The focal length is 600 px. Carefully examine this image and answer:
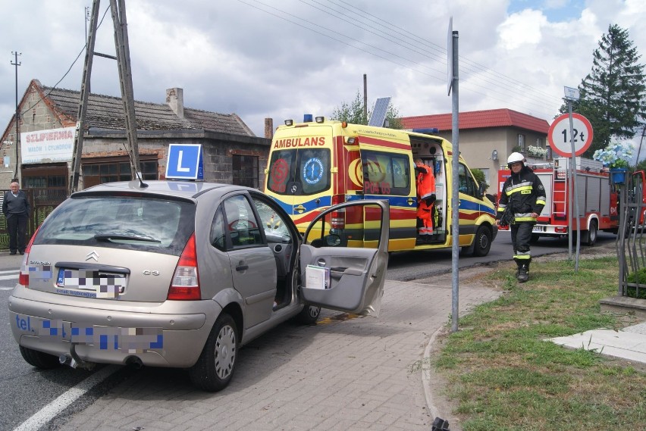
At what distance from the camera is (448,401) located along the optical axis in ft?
14.1

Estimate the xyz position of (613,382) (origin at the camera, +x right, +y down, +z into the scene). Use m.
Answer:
(2.10, 1.21, 4.34)

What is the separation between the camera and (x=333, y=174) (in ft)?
34.2

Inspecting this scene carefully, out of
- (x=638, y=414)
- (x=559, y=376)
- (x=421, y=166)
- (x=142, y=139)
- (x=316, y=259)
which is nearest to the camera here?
(x=638, y=414)

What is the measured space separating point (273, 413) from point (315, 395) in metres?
0.49

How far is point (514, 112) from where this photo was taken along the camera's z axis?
4638cm

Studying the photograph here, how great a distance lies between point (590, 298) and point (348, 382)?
4186 millimetres

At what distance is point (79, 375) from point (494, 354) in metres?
3.53

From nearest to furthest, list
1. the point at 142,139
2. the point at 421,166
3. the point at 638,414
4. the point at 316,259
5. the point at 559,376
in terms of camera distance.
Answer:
the point at 638,414
the point at 559,376
the point at 316,259
the point at 421,166
the point at 142,139

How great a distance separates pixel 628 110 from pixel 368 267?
54.7 metres

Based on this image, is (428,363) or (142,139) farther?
(142,139)

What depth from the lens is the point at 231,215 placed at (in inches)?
204

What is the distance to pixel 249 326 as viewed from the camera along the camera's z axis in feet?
17.1

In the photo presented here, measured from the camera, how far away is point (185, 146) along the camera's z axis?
27.1ft

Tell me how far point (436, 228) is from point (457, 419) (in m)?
9.04

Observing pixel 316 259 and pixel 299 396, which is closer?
pixel 299 396

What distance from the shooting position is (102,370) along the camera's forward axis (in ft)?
17.0

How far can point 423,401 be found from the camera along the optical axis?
4434mm

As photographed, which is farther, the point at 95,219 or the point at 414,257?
the point at 414,257

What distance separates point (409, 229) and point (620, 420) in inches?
329

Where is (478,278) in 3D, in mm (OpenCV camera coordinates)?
(2695, 1088, 10375)

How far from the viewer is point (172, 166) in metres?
8.26

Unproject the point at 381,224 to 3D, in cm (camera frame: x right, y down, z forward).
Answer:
(60, 9, 616)
